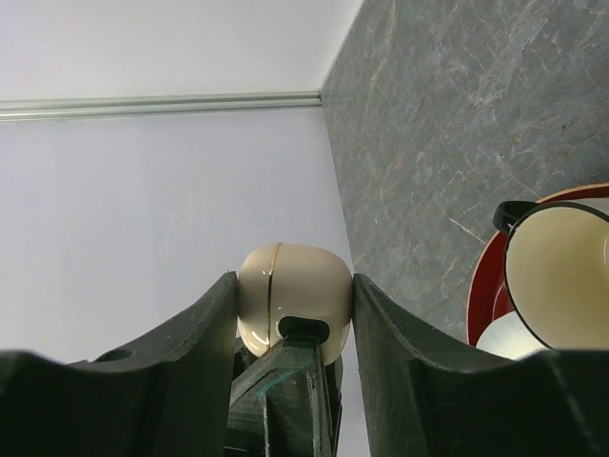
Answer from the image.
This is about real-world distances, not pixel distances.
- measured distance point column 343, row 57 to point column 576, row 60: 0.472 m
- camera-to-point column 379, row 437 distance: 0.096 m
- farther of point column 396, row 134 and point column 549, row 278: Point column 396, row 134
- which farther point column 343, row 57 or point column 524, row 229: Point column 343, row 57
- depth order point column 274, row 387 vs point column 576, row 60 - farther: Point column 576, row 60
- measured distance point column 524, row 229 to point column 396, row 134: 0.334 m
- point column 379, row 437–point column 549, row 278 distance: 0.204 m
